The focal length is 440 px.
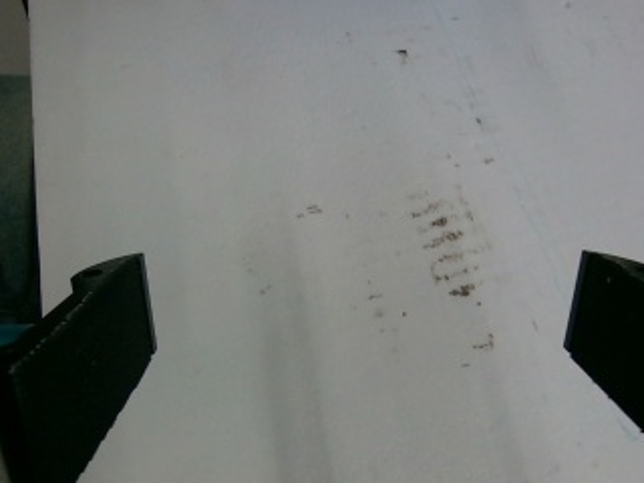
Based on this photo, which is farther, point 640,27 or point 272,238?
point 640,27

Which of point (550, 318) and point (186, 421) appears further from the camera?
point (550, 318)

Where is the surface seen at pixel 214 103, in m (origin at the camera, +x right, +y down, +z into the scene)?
(-0.073, -0.094, 0.294)

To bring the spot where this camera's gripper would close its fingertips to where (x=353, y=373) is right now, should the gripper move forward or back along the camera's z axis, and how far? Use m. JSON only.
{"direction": "forward", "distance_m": 0.133}

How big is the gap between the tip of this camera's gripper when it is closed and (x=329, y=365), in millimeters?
148

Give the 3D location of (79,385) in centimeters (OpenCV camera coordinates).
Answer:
(-4.0, 2.4, 7.1)

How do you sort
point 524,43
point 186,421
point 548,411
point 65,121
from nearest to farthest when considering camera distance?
point 186,421 → point 548,411 → point 65,121 → point 524,43

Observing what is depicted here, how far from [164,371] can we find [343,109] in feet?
0.664

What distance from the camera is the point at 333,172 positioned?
0.940 feet

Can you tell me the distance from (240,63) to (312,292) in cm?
17.2

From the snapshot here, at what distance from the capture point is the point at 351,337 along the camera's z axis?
0.253 metres

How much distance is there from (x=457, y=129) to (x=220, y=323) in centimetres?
20.6

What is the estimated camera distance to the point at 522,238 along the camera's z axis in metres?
0.285

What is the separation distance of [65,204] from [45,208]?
12mm

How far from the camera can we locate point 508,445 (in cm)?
24.2

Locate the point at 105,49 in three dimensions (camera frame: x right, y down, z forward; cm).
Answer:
(-15.1, -13.5, 30.0)

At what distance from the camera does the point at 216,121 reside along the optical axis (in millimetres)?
290

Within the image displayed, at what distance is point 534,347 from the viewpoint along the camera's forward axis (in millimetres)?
262

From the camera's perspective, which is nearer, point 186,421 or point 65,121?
point 186,421

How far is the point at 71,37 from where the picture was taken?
301 millimetres

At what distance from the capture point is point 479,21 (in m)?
0.344

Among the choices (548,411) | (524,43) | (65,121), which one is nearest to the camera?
(548,411)

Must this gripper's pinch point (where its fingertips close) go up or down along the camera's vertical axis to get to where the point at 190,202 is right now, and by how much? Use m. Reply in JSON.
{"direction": "up", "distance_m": 0.031}

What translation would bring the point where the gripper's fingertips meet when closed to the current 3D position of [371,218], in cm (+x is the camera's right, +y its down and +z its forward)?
(2.5, -2.1, 16.6)

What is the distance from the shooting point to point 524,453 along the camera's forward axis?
0.241 m

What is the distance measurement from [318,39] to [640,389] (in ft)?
1.003

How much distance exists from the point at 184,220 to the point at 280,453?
0.473 feet
